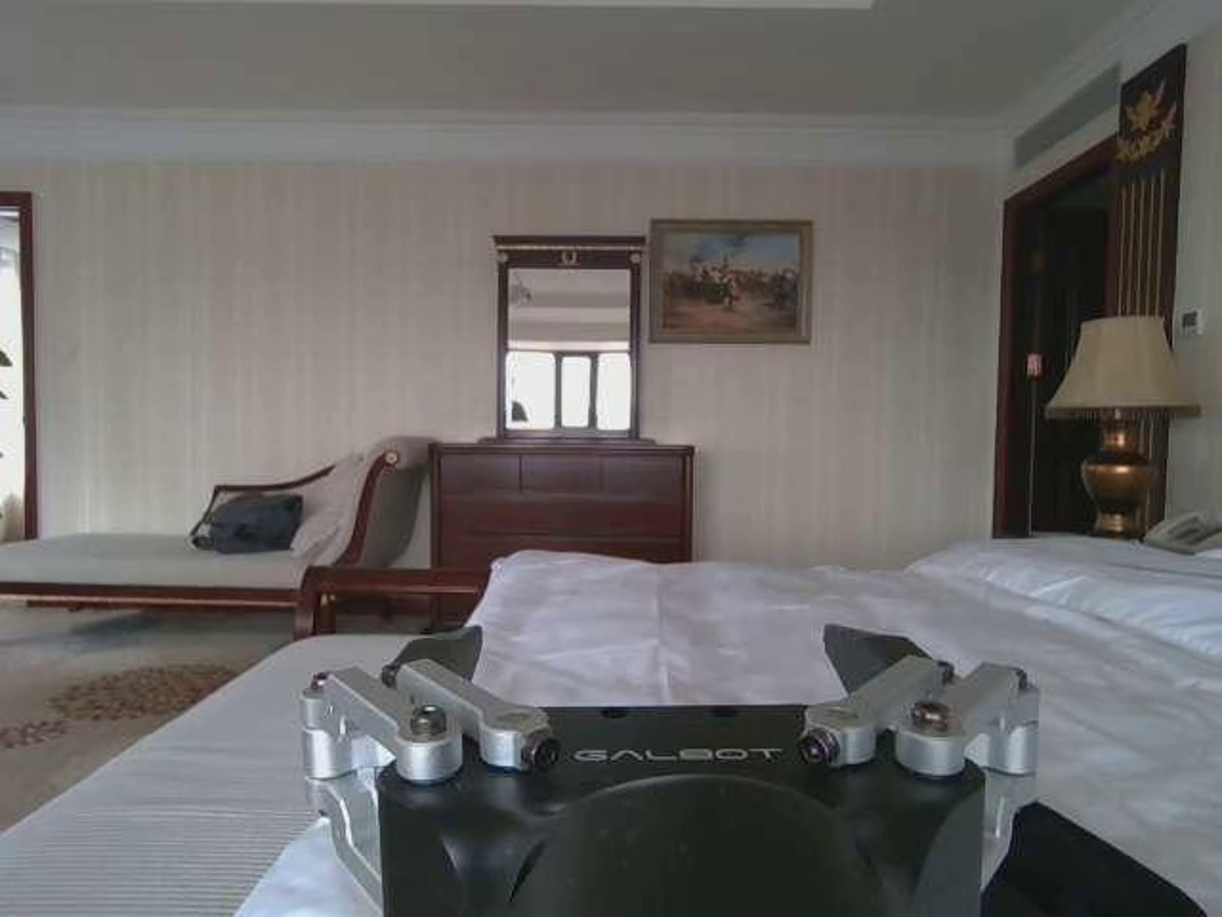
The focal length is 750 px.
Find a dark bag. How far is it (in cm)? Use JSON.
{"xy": [252, 524], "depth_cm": 321.6}
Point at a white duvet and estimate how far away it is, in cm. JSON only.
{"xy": [1110, 625], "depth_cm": 117.2}
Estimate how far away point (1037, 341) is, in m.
3.567
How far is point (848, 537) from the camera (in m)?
3.792
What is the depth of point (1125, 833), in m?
0.588
